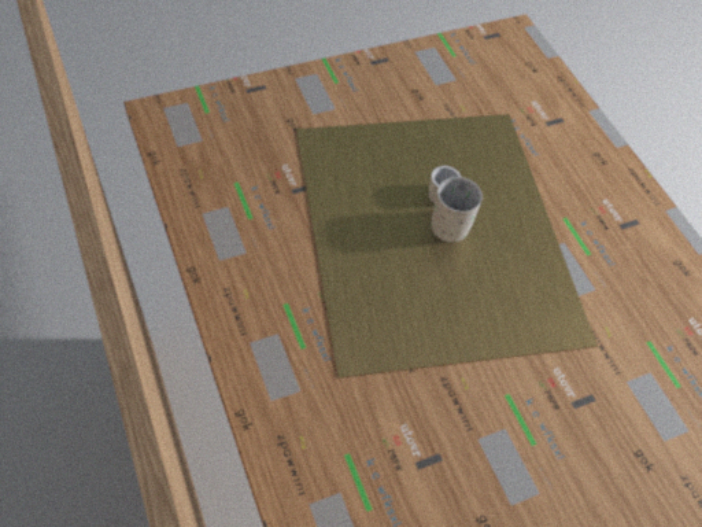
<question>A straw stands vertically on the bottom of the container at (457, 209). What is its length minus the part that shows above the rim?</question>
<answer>7.8 centimetres</answer>
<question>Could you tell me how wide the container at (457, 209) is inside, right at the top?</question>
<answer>6.6 centimetres</answer>
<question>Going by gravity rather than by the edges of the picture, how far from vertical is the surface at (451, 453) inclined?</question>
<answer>90°</answer>
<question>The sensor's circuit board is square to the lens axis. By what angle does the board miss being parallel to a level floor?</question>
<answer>34°</answer>
